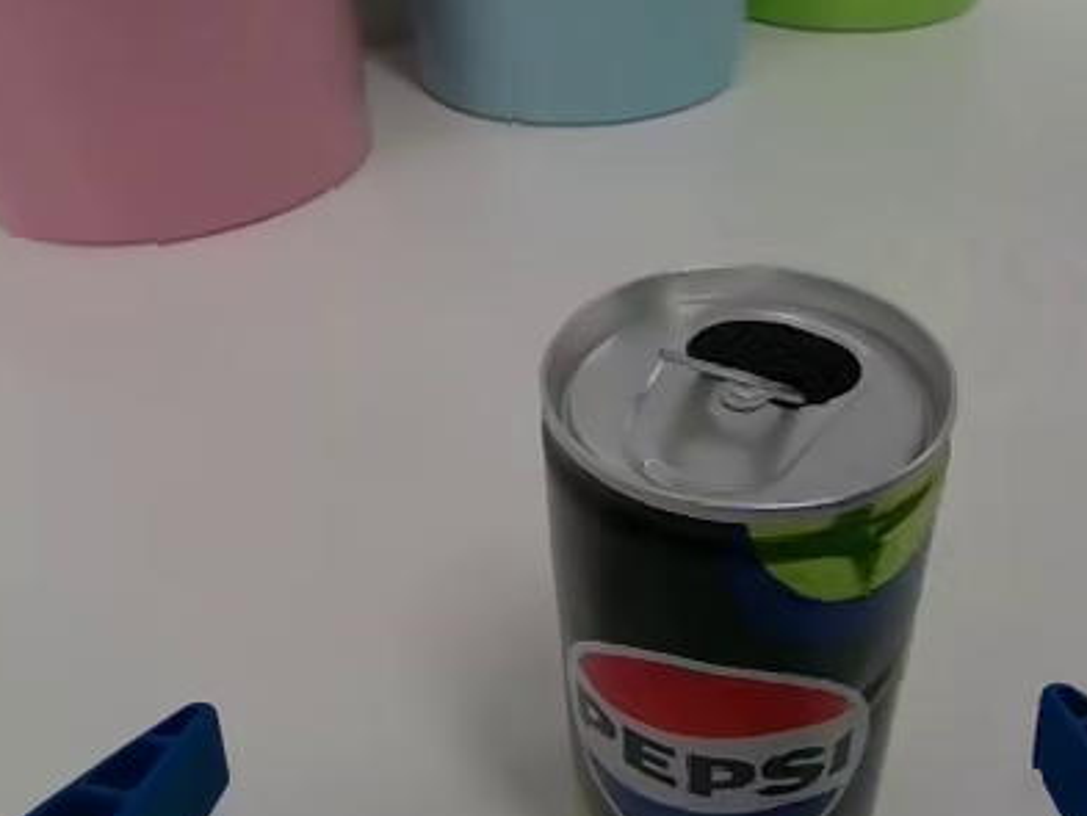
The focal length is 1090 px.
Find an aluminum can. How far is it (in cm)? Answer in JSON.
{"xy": [748, 596], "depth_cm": 12.5}
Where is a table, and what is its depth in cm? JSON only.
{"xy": [1085, 280], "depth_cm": 34.5}
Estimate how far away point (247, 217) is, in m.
0.39
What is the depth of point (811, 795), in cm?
15.3
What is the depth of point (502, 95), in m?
0.45
